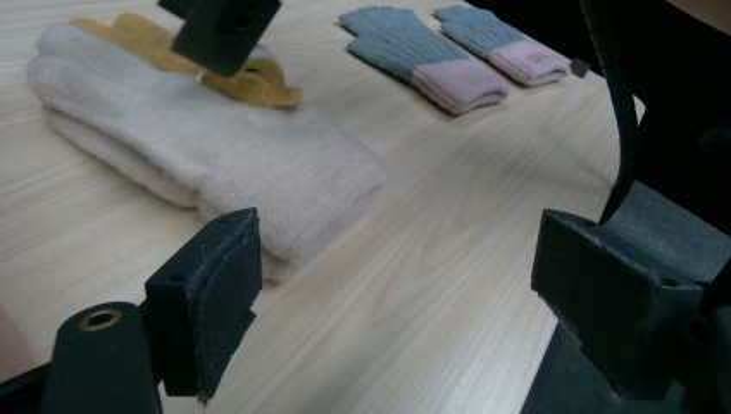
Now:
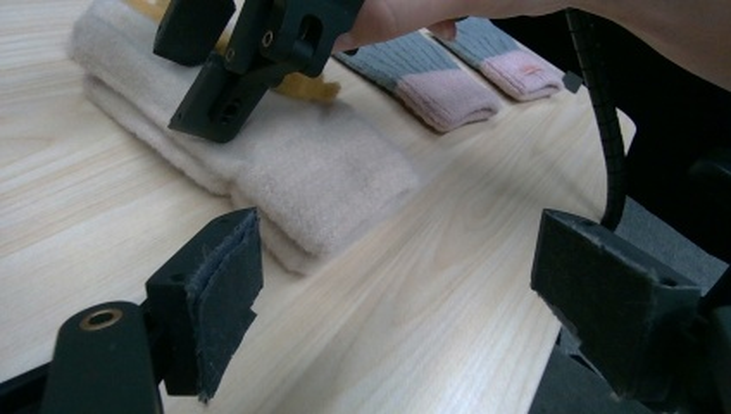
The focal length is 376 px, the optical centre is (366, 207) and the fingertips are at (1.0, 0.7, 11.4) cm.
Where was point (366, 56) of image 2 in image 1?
[382, 50]
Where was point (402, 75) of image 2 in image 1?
[416, 65]
